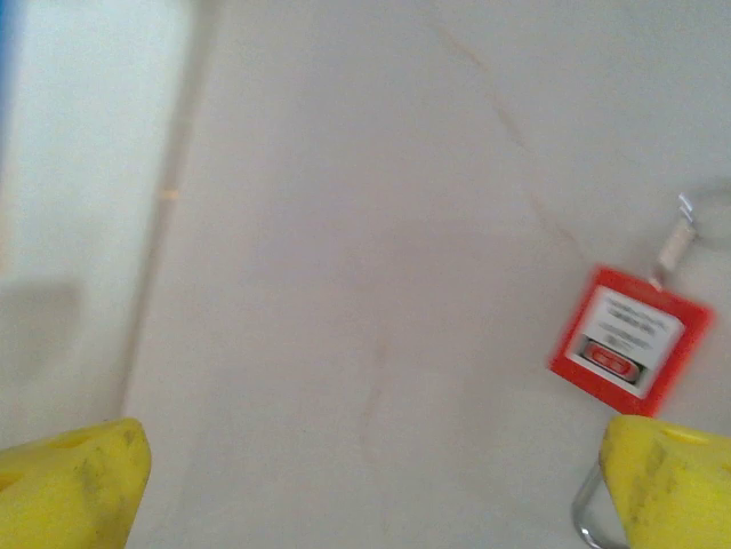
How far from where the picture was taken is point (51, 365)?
0.44 meters

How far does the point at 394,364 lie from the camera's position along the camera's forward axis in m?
0.25

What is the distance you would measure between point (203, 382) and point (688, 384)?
13.26 inches

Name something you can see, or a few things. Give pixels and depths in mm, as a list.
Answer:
- tiny thin silver-grey metal key (687, 208): 165 mm
- small square red plastic padlock (628, 340): 157 mm

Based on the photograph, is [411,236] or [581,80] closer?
[581,80]

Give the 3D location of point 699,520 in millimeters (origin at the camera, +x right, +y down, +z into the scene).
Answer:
(51, 38, 68)

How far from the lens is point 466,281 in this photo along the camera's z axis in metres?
0.22

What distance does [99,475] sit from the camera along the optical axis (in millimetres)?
80

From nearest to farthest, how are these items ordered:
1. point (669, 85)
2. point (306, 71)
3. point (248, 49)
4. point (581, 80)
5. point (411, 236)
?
1. point (669, 85)
2. point (581, 80)
3. point (411, 236)
4. point (306, 71)
5. point (248, 49)

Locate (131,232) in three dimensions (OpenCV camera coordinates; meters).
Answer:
(-0.230, -0.040, 0.439)

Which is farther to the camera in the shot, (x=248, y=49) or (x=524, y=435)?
(x=248, y=49)

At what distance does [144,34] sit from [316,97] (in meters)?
0.20

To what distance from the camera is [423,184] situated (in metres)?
0.24

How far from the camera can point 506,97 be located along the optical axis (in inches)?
8.34

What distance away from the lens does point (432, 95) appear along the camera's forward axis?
238mm

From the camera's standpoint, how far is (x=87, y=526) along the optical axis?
0.250ft

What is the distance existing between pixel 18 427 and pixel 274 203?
36.5 cm

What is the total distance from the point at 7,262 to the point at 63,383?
14.2 cm
